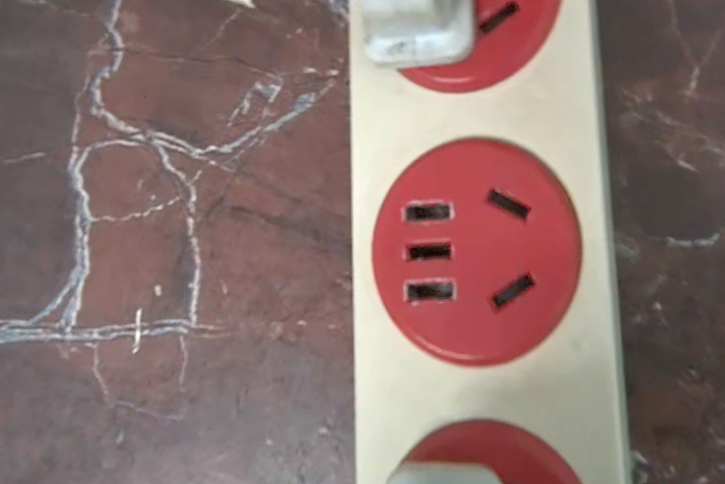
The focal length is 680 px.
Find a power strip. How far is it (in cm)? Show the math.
Pixel: (550, 389)
Opposite edges: (351, 153), (603, 134)
Apparent span = √((603 − 351)² + (153 − 134)²) = 253 px
Actual span ≈ 4.7 cm
Distance from the camera = focal length × actual span ÷ apparent span = 680 × 4.7 ÷ 253 = 12.6 cm
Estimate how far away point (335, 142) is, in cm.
16.2
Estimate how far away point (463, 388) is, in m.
0.121
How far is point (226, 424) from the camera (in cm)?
15.8
